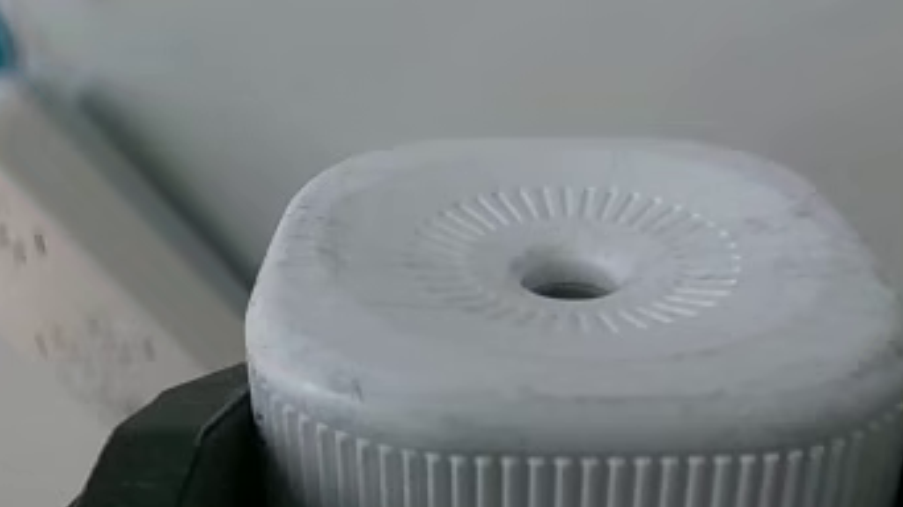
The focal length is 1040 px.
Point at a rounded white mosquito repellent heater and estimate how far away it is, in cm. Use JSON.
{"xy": [579, 439], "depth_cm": 6.9}
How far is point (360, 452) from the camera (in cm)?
7.3
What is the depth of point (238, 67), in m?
0.261
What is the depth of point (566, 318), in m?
0.082
